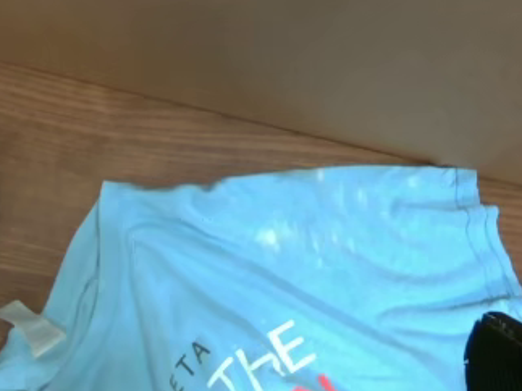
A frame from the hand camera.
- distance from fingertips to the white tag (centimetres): 32.3
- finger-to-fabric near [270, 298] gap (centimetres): 32.4
